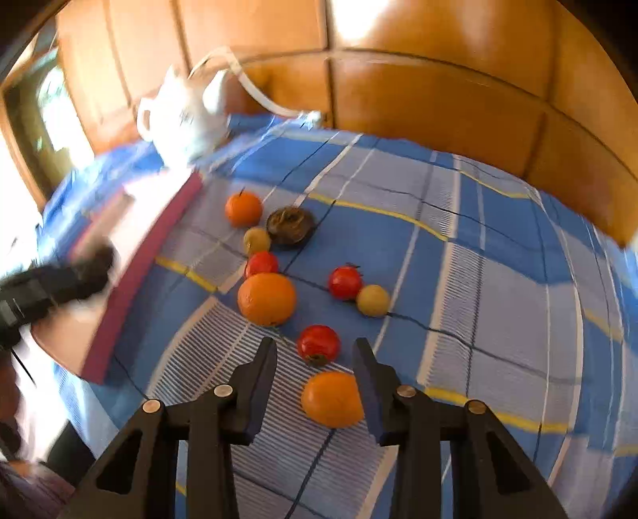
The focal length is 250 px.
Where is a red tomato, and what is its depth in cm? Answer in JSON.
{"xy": [318, 344], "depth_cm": 15.4}
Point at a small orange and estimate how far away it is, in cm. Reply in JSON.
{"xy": [333, 399], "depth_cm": 12.4}
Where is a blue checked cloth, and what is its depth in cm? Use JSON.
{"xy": [498, 279], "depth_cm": 19.4}
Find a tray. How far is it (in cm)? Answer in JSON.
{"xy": [139, 272], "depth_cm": 20.9}
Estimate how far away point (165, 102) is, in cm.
28.5
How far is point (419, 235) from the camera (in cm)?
22.9
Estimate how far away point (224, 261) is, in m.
0.217
